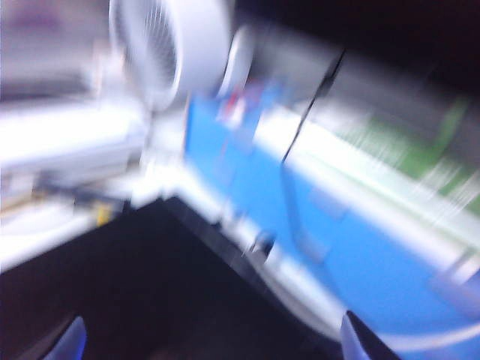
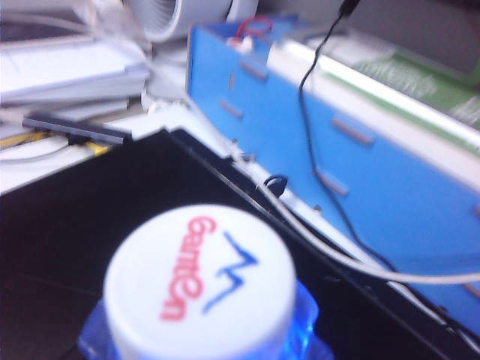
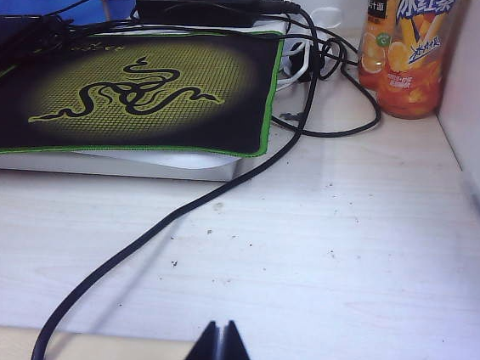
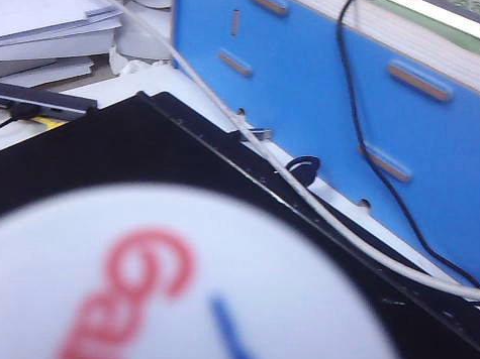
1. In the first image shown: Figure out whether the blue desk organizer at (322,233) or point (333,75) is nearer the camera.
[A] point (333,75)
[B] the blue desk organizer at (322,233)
[B] the blue desk organizer at (322,233)
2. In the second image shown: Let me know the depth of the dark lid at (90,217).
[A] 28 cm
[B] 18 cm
[A] 28 cm
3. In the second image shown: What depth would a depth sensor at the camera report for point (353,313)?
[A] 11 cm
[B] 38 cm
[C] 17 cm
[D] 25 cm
[D] 25 cm
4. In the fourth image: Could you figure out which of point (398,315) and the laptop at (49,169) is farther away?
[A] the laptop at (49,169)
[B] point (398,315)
[A] the laptop at (49,169)
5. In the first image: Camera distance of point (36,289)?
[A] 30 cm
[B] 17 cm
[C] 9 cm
[A] 30 cm
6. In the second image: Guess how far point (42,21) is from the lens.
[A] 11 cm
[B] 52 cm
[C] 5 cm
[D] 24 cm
[B] 52 cm
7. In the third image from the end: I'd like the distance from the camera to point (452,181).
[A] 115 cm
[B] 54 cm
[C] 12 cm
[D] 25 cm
[D] 25 cm
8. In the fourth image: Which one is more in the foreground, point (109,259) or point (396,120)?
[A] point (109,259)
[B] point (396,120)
[A] point (109,259)
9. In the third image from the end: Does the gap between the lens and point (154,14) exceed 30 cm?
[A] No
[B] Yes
[B] Yes
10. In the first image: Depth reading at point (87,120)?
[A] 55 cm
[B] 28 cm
[A] 55 cm
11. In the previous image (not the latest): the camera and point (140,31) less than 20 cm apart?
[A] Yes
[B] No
[B] No
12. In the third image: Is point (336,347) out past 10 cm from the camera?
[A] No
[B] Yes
[B] Yes
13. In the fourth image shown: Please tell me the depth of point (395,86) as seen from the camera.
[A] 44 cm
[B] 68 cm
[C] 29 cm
[C] 29 cm
